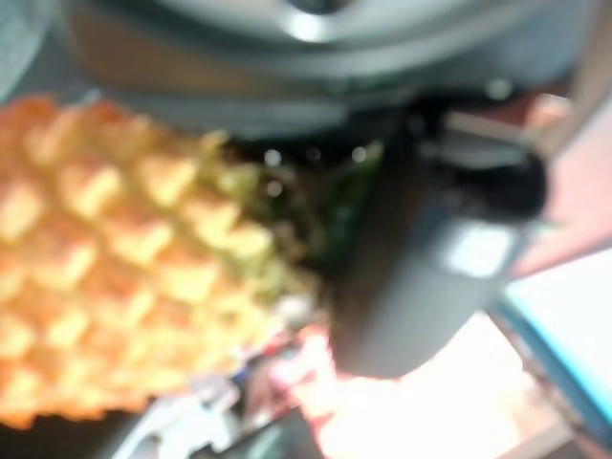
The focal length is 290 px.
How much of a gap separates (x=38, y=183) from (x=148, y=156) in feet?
0.081

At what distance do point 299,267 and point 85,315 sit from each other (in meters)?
0.056

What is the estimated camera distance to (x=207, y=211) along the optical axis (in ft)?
0.253

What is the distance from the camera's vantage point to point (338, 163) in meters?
0.080

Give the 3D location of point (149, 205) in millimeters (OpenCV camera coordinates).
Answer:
(-42, -9, 72)

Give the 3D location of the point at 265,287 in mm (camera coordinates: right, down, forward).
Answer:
(-17, 14, 88)

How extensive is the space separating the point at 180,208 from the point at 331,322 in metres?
0.055

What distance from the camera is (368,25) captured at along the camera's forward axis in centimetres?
4.2

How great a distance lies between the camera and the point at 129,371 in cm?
8.2

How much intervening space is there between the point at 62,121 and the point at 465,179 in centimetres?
9.2

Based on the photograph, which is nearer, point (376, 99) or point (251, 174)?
point (376, 99)

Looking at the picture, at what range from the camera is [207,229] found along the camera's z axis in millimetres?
78

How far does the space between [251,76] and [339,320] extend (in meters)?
0.066

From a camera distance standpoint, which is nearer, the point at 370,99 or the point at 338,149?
the point at 370,99

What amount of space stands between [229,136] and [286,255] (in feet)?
0.123

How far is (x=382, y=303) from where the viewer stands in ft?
0.220

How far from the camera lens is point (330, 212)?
84 millimetres

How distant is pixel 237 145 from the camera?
8.1cm

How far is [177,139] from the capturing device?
0.246 ft

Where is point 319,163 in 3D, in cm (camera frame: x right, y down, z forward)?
(0.0, -2.2, 8.2)

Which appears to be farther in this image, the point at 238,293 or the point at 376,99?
the point at 238,293
